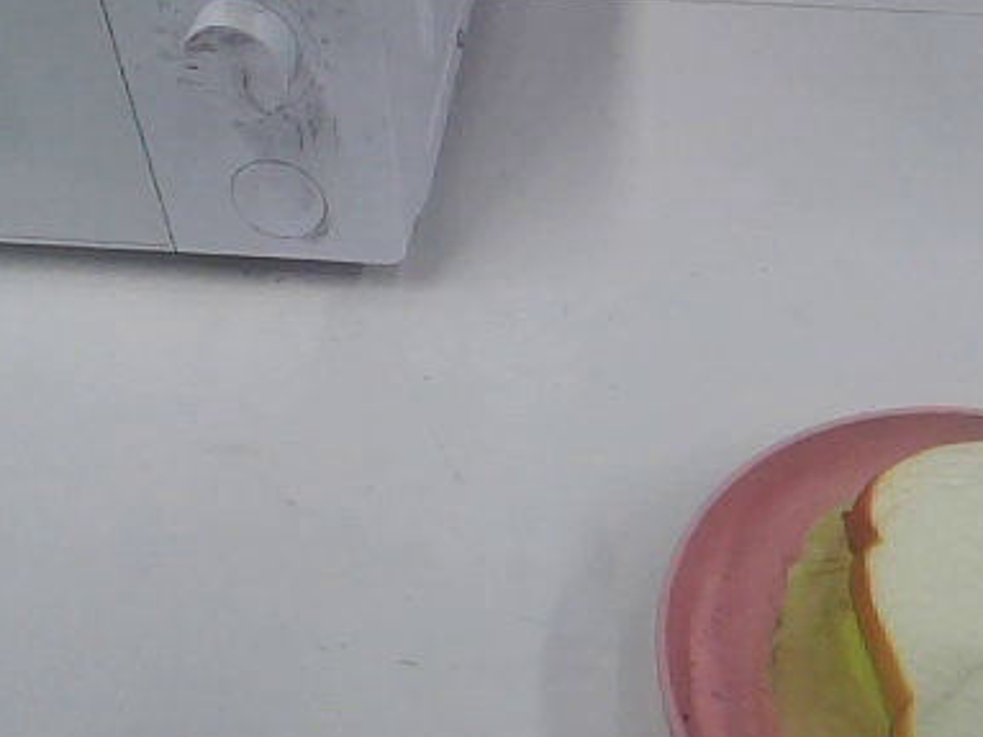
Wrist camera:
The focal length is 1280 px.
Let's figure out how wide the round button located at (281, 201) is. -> 3.5 cm
